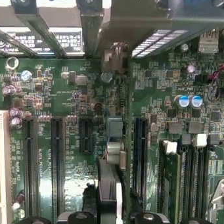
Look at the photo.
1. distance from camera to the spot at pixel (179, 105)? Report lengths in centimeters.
19.0 cm.
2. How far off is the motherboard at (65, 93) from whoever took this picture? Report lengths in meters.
0.188 m.
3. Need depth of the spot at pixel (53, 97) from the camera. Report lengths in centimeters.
18.8 cm.
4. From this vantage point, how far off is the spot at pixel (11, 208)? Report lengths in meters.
0.186 m.
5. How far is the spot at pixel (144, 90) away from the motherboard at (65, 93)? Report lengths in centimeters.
5.8 cm.
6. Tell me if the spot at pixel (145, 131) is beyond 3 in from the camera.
Yep.
